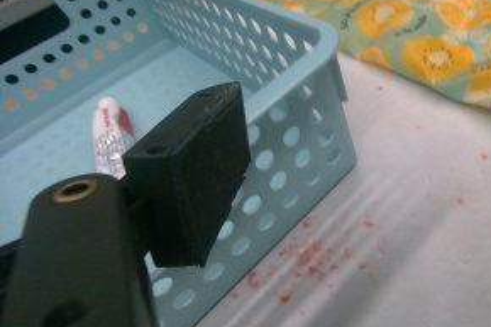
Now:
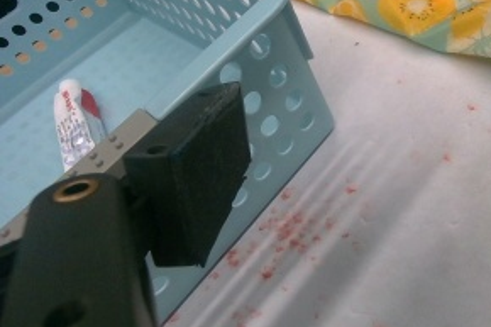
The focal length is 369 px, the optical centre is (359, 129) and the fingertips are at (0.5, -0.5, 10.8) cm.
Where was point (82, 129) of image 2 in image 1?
[118, 144]
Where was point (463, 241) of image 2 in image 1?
[473, 280]
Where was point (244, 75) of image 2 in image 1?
[289, 112]
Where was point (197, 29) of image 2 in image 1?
[234, 64]
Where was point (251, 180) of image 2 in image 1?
[279, 206]
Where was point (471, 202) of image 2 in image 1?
[482, 244]
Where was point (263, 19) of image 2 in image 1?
[314, 67]
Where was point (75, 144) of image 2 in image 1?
[110, 159]
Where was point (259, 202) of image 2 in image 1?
[283, 228]
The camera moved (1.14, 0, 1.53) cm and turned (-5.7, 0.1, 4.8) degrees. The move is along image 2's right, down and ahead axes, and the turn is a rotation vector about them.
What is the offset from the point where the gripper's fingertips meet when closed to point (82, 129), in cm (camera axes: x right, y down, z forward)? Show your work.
In image 1: (118, 144)
Lens distortion: small
Without the rotation = (118, 144) rotated by (5.7, -0.1, -4.8) degrees = (118, 127)
Shift in x = 118 - 82 = 36 px
Pixels from centre = 118 - 359 = -241 px
Depth = (focal length * move right - pixels from centre * move ahead) / shift = (369 * 1.14 - (-241) * 1.53) / 36 = (420.66 - (-368.73)) / 36 = 789.39 / 36 = 21.9 cm
Right of the camera ~ -16.6 cm
Down from the camera ~ 0.0 cm
From the fingertips = (right, down, depth) - fingertips = (-16.6, 0.0, 21.9) - (0.5, -0.5, 10.8) = (-17.1, 0.5, 11.1) cm
Is that point where the fingertips would close? no
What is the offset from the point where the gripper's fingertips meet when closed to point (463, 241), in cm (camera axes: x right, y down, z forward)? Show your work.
In image 1: (473, 280)
Lens distortion: small
Without the rotation = (473, 280) rotated by (5.7, -0.1, -4.8) degrees = (479, 229)
Shift in x = 479 - 463 = 16 px
Pixels from centre = 479 - 359 = 120 px
Depth = (focal length * move right - pixels from centre * move ahead) / shift = (369 * 1.14 - 120 * 1.53) / 16 = (420.66 - 183.6) / 16 = 237.06 / 16 = 14.8 cm
Right of the camera = (x - centre x) * depth / focal length = (463 - 359) * 14.8 / 369 = 4.2 cm
Down from the camera = (y - centre y) * depth / focal length = (241 - 129) * 14.8 / 369 = 4.5 cm
From the fingertips = (right, down, depth) - fingertips = (4.2, 4.5, 14.8) - (0.5, -0.5, 10.8) = (3.7, 5.0, 4.0) cm
Is that point where the fingertips would close? no
